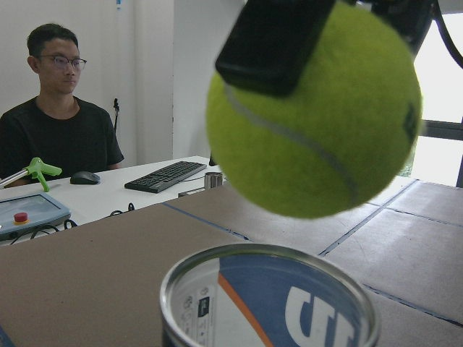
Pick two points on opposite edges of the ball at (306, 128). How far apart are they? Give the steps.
True size ≈ 9.2 cm
Opposite edges: (225, 176), (413, 65)
Apparent size = √((413 − 225)² + (176 − 65)²) = 218 px
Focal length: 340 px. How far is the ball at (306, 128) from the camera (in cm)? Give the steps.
Distance = focal length × true size / apparent size = 340 × 9.2 / 218 = 14.3 cm
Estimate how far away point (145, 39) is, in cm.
244.5
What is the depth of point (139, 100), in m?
2.601
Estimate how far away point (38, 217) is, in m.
0.873
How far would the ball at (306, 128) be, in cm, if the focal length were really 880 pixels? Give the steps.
Distance = focal length × true size / apparent size = 880 × 9.2 / 218 = 37.1 cm
